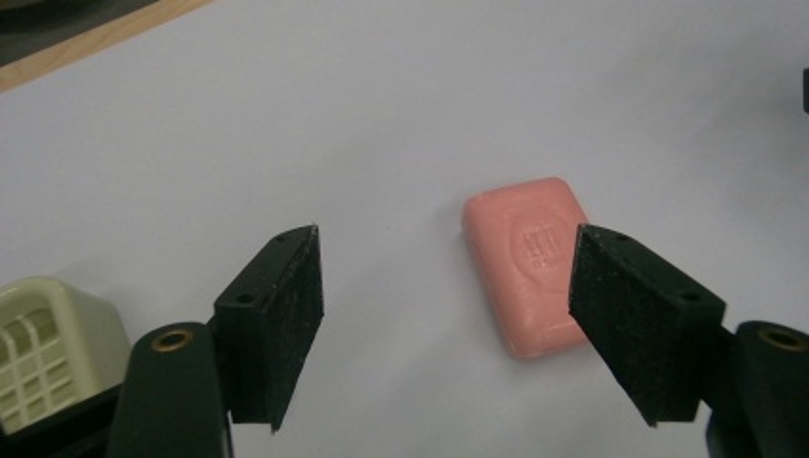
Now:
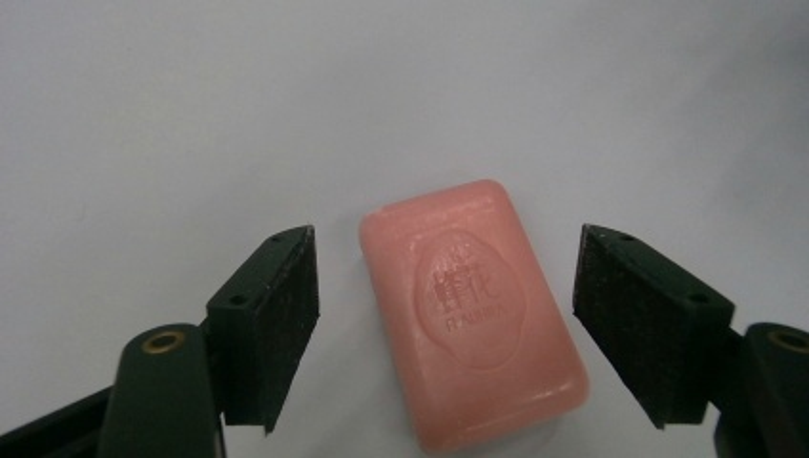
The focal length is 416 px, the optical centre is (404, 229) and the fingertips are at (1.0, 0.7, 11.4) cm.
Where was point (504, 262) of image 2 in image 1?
[570, 228]
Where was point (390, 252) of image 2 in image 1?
[491, 219]
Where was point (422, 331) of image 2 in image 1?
[517, 268]
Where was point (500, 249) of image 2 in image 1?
[567, 220]
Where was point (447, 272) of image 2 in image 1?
[532, 233]
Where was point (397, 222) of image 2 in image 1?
[494, 201]
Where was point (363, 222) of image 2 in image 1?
[468, 201]
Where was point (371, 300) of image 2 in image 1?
[467, 259]
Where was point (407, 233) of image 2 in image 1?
[502, 208]
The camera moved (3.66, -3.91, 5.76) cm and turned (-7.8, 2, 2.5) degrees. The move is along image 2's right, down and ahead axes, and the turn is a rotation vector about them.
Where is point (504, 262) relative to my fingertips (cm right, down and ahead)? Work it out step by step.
In image 1: (570, 228)
Lens distortion: small
Without the rotation = (570, 228) rotated by (7.8, -2, -2.5) degrees = (554, 164)
Shift in y = 164 - 262 = -98 px
Pixels from centre = 164 - 229 = -65 px
Depth = (focal length * move down - pixels from centre * move ahead) / shift = (416 * (-3.91) - (-65) * 5.76) / (-98) = (-1626.56 - (-374.4)) / (-98) = -1252.16 / (-98) = 12.8 cm
Right of the camera = (x - centre x) * depth / focal length = (504 - 404) * 12.8 / 416 = 3.1 cm
Down from the camera = (y - centre y) * depth / focal length = (262 - 229) * 12.8 / 416 = 1.0 cm
Offset = (right, down, depth) - fingertips = (3.1, 1.0, 12.8) - (1.0, 0.7, 11.4) = (2.1, 0.3, 1.4) cm
Between the fingers? maybe
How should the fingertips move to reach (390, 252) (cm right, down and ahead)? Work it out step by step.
In image 1: (491, 219)
Lens distortion: small
Without the rotation = (491, 219) rotated by (7.8, -2, -2.5) degrees = (475, 159)
Shift in y = 159 - 252 = -93 px
Pixels from centre = 159 - 229 = -70 px
Depth = (focal length * move down - pixels from centre * move ahead) / shift = (416 * (-3.91) - (-70) * 5.76) / (-93) = (-1626.56 - (-403.2)) / (-93) = -1223.36 / (-93) = 13.2 cm
Right of the camera = (x - centre x) * depth / focal length = (390 - 404) * 13.2 / 416 = -0.4 cm
Down from the camera = (y - centre y) * depth / focal length = (252 - 229) * 13.2 / 416 = 0.7 cm
Offset = (right, down, depth) - fingertips = (-0.4, 0.7, 13.2) - (1.0, 0.7, 11.4) = (-1.4, 0.0, 1.8) cm
Between the fingers? no
